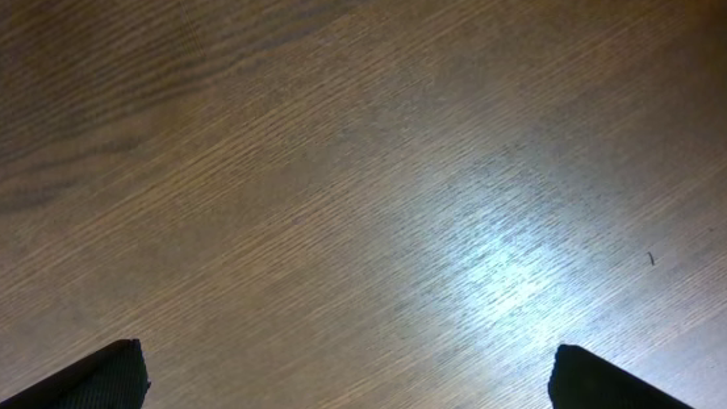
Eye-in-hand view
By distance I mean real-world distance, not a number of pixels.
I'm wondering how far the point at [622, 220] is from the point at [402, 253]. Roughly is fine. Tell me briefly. About 14 centimetres, straight-line.
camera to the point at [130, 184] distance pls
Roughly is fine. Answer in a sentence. It's 21 centimetres away.
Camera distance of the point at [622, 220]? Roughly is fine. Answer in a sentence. The depth is 26 centimetres.
